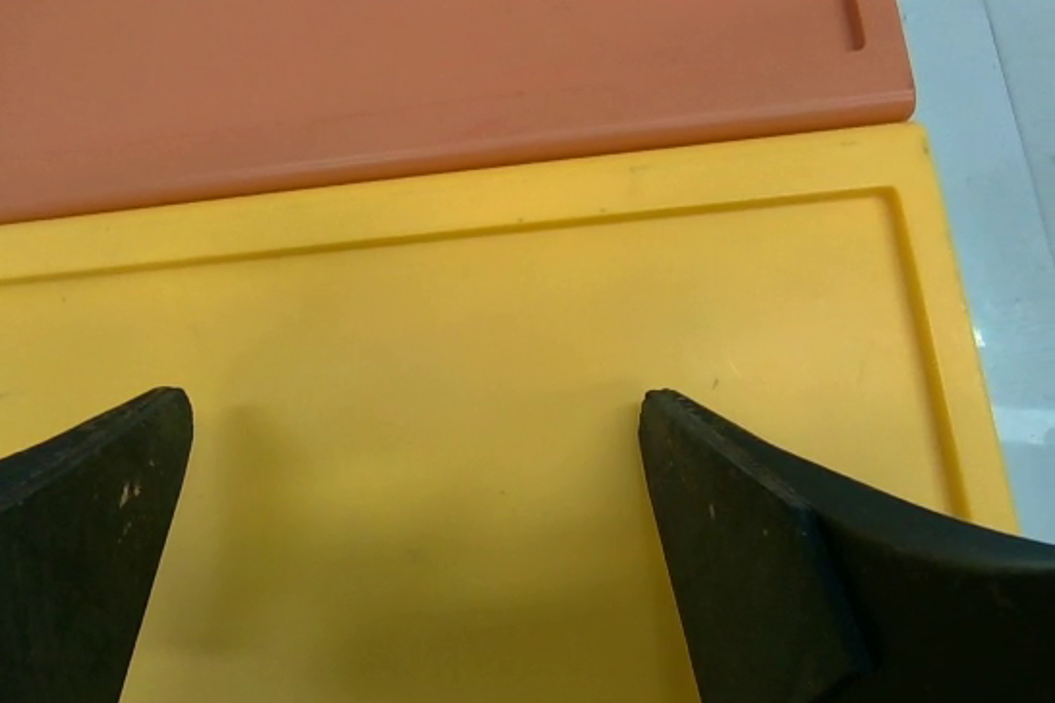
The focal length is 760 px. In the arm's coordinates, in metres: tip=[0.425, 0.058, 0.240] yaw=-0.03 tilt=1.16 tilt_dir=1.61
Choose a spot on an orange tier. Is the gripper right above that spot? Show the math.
Orange tier: pixel (399, 22)
Where the gripper would land: (424, 416)
Gap right in the picture ~ -0.006 m
Gap up in the picture ~ 0.095 m
Picture right, in the arm's axes = (cos(yaw), sin(yaw)) = (cos(-0.03), sin(-0.03)) = (1.000, -0.030)
Picture up, in the arm's axes = (-sin(yaw), cos(yaw)) = (0.030, 1.000)
Move = gap right * picture right + gap up * picture up = -0.006 * (1.000, -0.030) + 0.095 * (0.030, 1.000) = (-0.003, 0.095) m
New position = tip + move = (0.425, 0.058) + (-0.003, 0.095) = (0.422, 0.153) m
Length of the move = sqrt((-0.003)**2 + 0.095**2) = 0.095 m
Lined up (within 0.02 m)? 0.095 >= 0.02, so no
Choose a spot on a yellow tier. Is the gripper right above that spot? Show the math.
Yellow tier: pixel (437, 313)
Where the gripper would land: (424, 416)
Gap right in the picture ~ 0.003 m
Gap up in the picture ~ 0.022 m
Picture right, in the arm's axes = (cos(yaw), sin(yaw)) = (cos(-0.03), sin(-0.03)) = (1.000, -0.030)
Picture up, in the arm's axes = (-sin(yaw), cos(yaw)) = (0.030, 1.000)
Move = gap right * picture right + gap up * picture up = 0.003 * (1.000, -0.030) + 0.022 * (0.030, 1.000) = (0.004, 0.022) m
New position = tip + move = (0.425, 0.058) + (0.004, 0.022) = (0.429, 0.080) m
Length of the move = sqrt(0.004**2 + 0.022**2) = 0.022 m
Lined up (within 0.02 m)? 0.022 >= 0.02, so no
